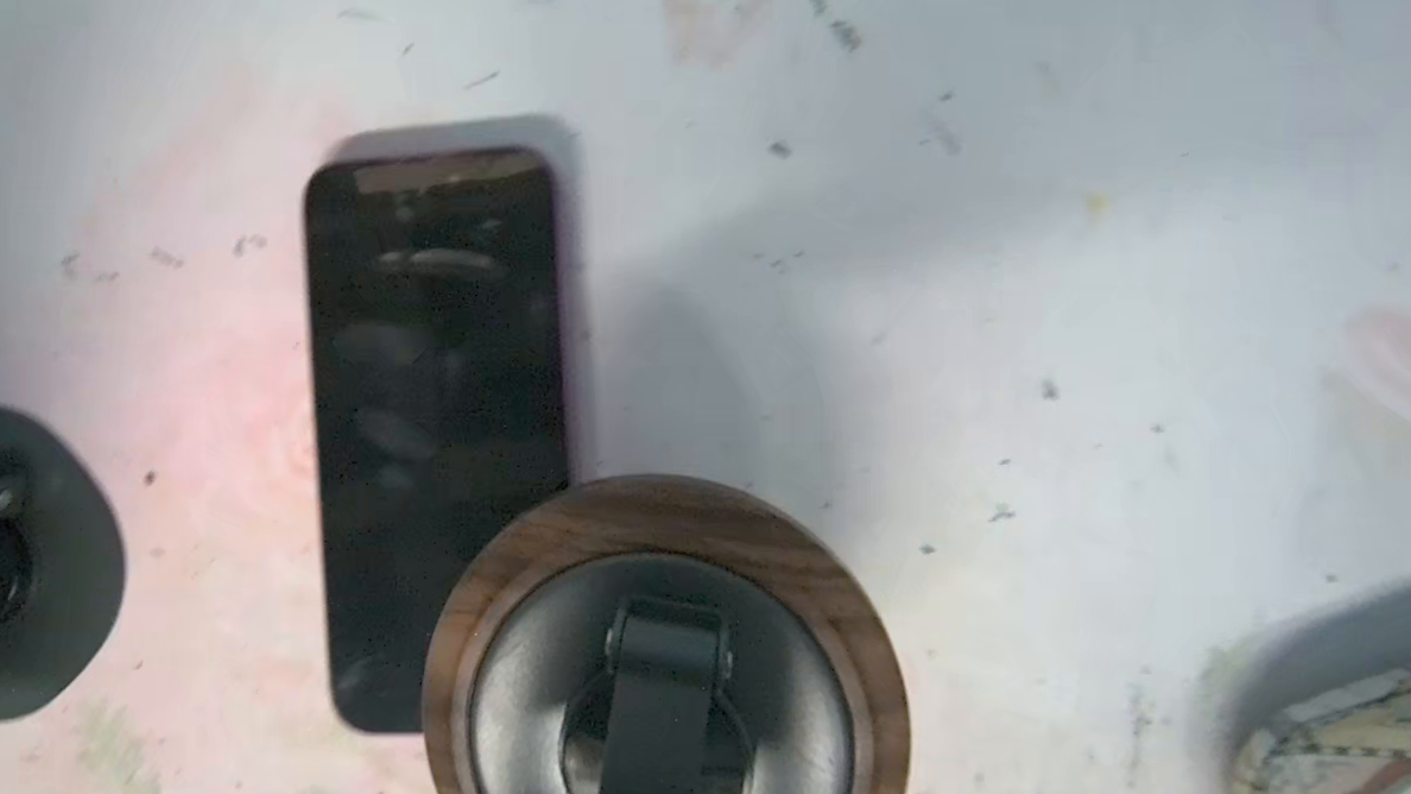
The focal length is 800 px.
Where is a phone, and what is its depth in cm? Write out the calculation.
Pixel: (444, 423)
Opposite edges: (315, 433), (571, 424)
Apparent span = sqrt((571 - 315)^2 + (433 - 424)^2) = 256 px
Physical span: about 7.0 cm
Depth = focal length * physical span / apparent span = 800 * 7.0 / 256 = 21.9 cm
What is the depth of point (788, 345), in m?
0.213
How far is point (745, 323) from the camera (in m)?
0.214
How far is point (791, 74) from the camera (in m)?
0.213
